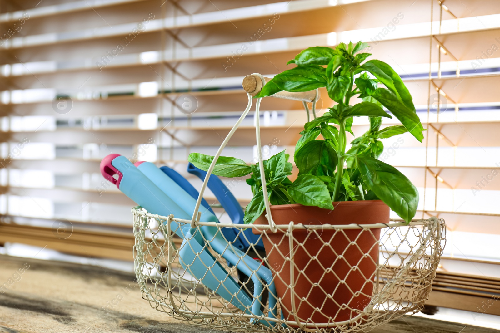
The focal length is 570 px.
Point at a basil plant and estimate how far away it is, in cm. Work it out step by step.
Location: (332, 137)
Edge pixels: (244, 221), (398, 75)
Span in pixels = √((398 - 244)² + (221 - 75)²) = 212 px
Real span ≈ 21.3 cm
Depth = focal length × real span / span in pixels = 570 × 21.3 / 212 = 57.3 cm
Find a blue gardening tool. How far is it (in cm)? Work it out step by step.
Location: (190, 236)
Edge pixels: (109, 155), (258, 314)
Span in pixels = √((258 - 109)² + (314 - 155)²) = 218 px
Real span ≈ 24.8 cm
Depth = focal length × real span / span in pixels = 570 × 24.8 / 218 = 64.8 cm
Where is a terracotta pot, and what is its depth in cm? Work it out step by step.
Location: (324, 259)
Edge pixels: (294, 320), (352, 201)
Span in pixels = √((352 - 294)² + (320 - 201)²) = 132 px
Real span ≈ 13.4 cm
Depth = focal length × real span / span in pixels = 570 × 13.4 / 132 = 57.9 cm
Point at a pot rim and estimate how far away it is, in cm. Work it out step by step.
Location: (334, 204)
Edge pixels: (264, 212), (384, 203)
Span in pixels = √((384 - 264)² + (212 - 203)²) = 120 px
Real span ≈ 12.1 cm
Depth = focal length × real span / span in pixels = 570 × 12.1 / 120 = 57.5 cm
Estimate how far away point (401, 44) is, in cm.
84.4
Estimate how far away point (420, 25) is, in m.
0.864
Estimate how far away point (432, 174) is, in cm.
82.5
